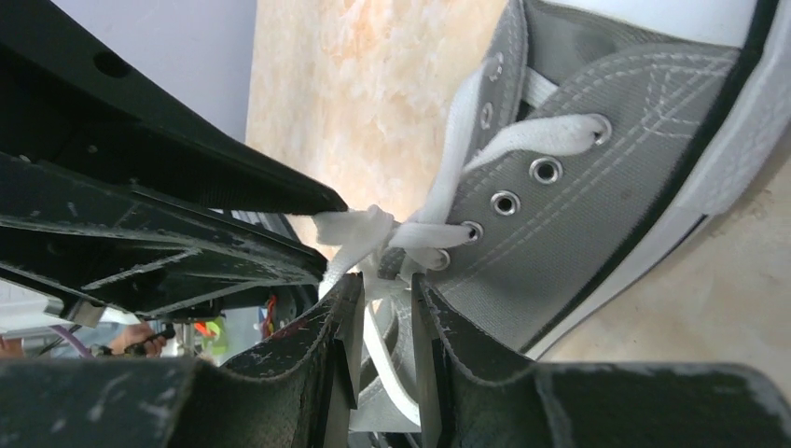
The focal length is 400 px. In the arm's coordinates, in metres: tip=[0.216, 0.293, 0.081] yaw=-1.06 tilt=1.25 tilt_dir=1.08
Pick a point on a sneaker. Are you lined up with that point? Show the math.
Sneaker: pixel (618, 116)
Where the gripper would land, going straight down: (397, 281)
Error right in the picture ≈ 0.073 m
Error up in the picture ≈ 0.046 m
Picture right, in the arm's axes = (cos(yaw), sin(yaw)) = (cos(-1.06), sin(-1.06)) = (0.489, -0.872)
Picture up, in the arm's axes = (-sin(yaw), cos(yaw)) = (0.872, 0.489)
Move = error right × picture right + error up × picture up = 0.073 × (0.489, -0.872) + 0.046 × (0.872, 0.489) = (0.076, -0.041) m
Goal = tip + move = (0.216, 0.293) + (0.076, -0.041) = (0.292, 0.252) m
Distance to move = √(0.076² + (-0.041)²) = 0.086 m
Lined up (within 0.02 m)? 0.086 ≥ 0.02, so no
